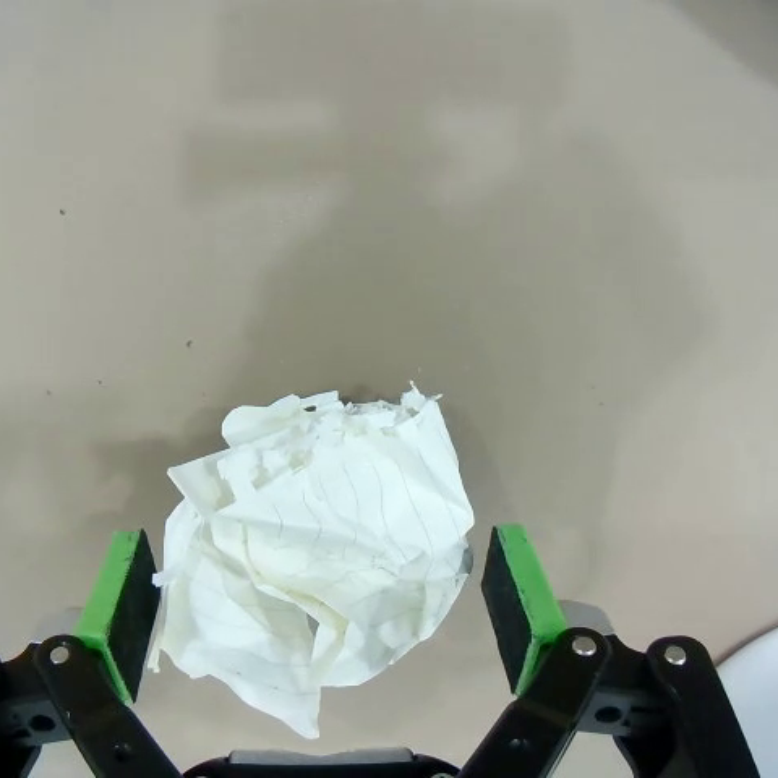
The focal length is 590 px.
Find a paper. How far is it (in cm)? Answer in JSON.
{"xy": [318, 558], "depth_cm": 11.6}
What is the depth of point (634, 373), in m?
0.145
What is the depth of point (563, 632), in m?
0.098
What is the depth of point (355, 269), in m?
0.131
